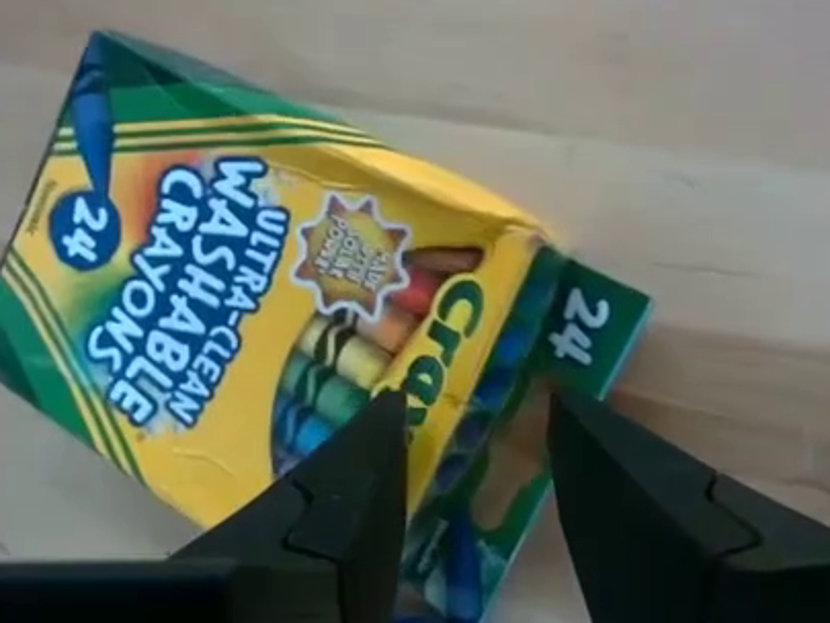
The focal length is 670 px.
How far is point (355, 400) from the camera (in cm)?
10.7
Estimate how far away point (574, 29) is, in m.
0.13
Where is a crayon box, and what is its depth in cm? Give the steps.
Pixel: (279, 300)
Edge pixels: (199, 524), (384, 145)
Apparent span = √((384 - 199)² + (524 - 145)²) = 422 px
Physical span ≈ 7.3 cm
Distance from the camera = focal length · physical span / apparent span = 670 · 7.3 / 422 = 11.6 cm
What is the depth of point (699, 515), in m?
0.07
